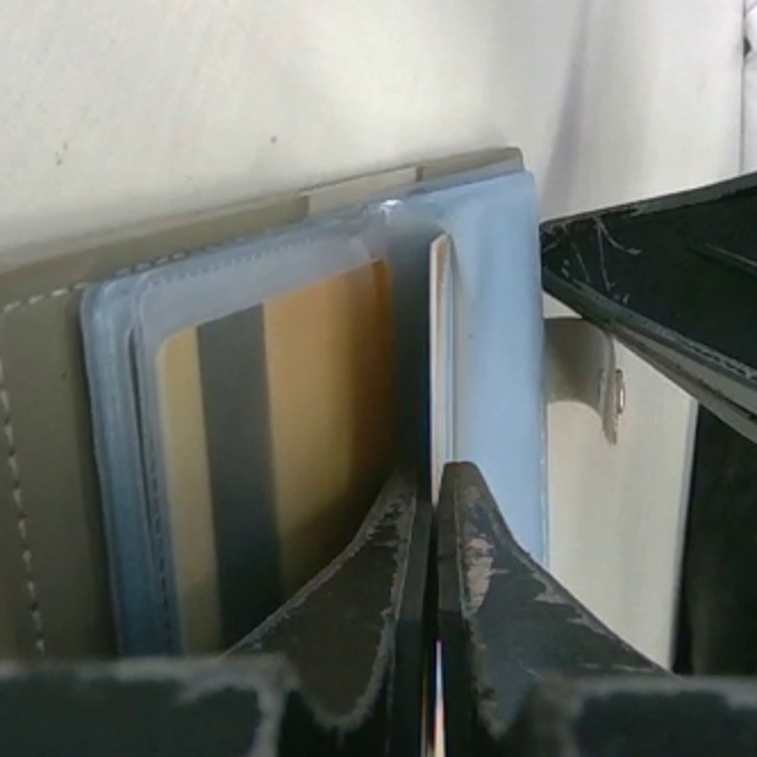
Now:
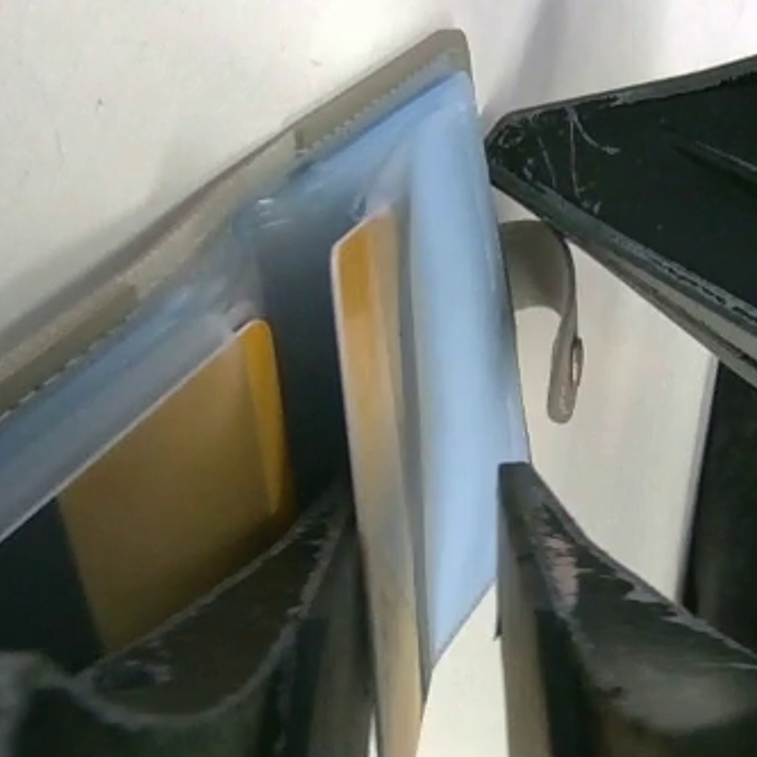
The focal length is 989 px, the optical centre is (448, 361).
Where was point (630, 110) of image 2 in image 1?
[648, 219]
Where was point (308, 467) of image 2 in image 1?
moved
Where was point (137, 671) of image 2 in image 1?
on the gripper
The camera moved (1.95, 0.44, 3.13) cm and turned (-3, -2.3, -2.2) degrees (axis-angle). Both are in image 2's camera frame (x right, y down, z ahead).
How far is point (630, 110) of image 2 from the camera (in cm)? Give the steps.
Same point in image 1: (648, 219)
Lens distortion: small
With the camera's turn undone = (648, 219) rotated by (3, 2.3, 2.2) degrees = (698, 173)
Disparity in x = 698 − 630 = 68 px
Pixels from centre = 698 − 448 = 250 px
Depth = (focal length × move right − pixels from centre × move ahead) ÷ disparity = (989 × 1.95 − 250 × 3.13) ÷ 68 = (1928.55 − 782.5) ÷ 68 = 1146.05 ÷ 68 = 16.9 cm
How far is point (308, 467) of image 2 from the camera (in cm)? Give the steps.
Same point in image 1: it moved, so can't triangulate
Estimated depth ≈ 13.3 cm
